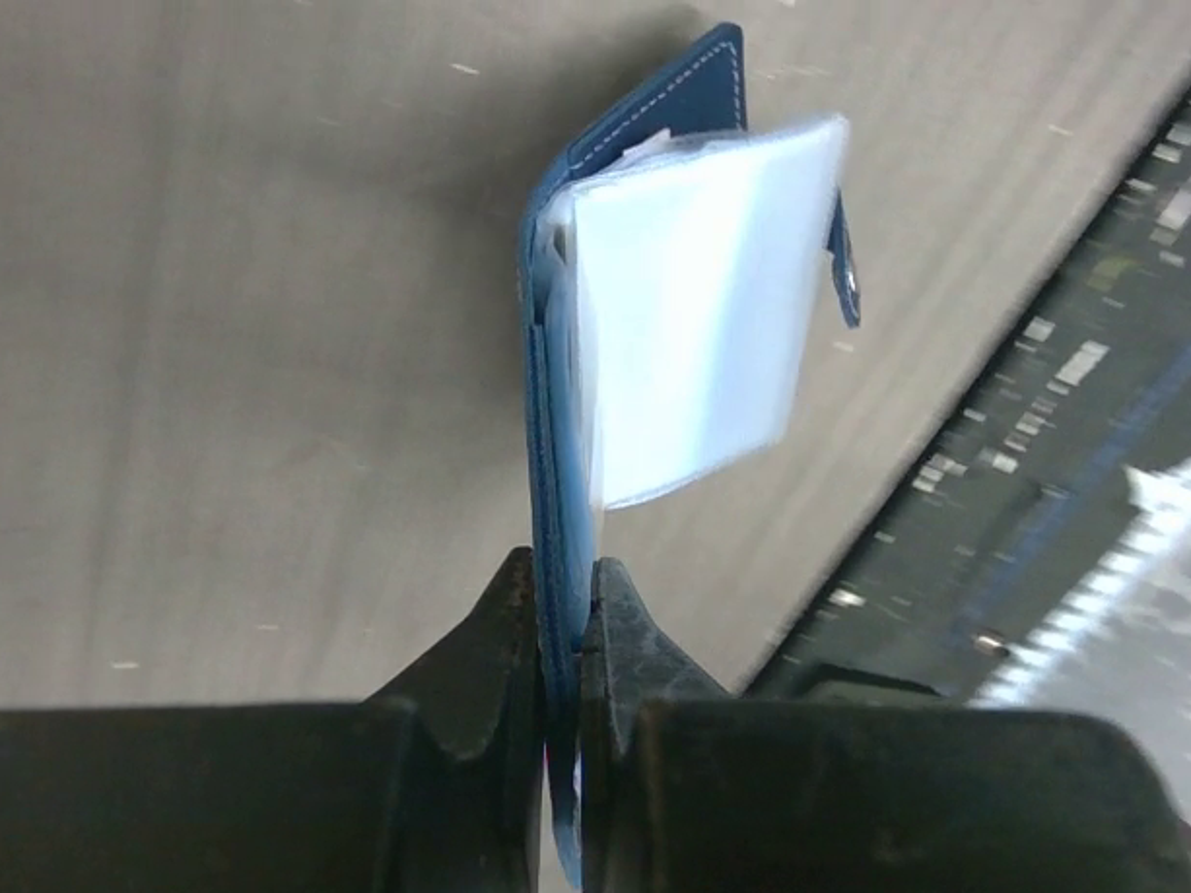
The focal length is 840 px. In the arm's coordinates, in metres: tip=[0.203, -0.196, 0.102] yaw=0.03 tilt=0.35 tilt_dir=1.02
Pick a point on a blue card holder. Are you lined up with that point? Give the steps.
Blue card holder: pixel (684, 101)
Spot straight below the gripper: (497, 355)
Gap right in the image: about 0.037 m
Gap up in the image: about 0.068 m
Image right, in the arm's axes = (cos(yaw), sin(yaw)) = (cos(0.03), sin(0.03)) = (1.000, 0.030)
Image up, in the arm's axes = (-sin(yaw), cos(yaw)) = (-0.030, 1.000)
Move = gap right * image right + gap up * image up = 0.037 * (1.000, 0.030) + 0.068 * (-0.030, 1.000) = (0.035, 0.069) m
New position = tip + move = (0.203, -0.196) + (0.035, 0.069) = (0.238, -0.127) m
Distance to move = sqrt(0.035^2 + 0.069^2) = 0.077 m
Lined up (within 0.02 m)? 0.077 >= 0.02, so no
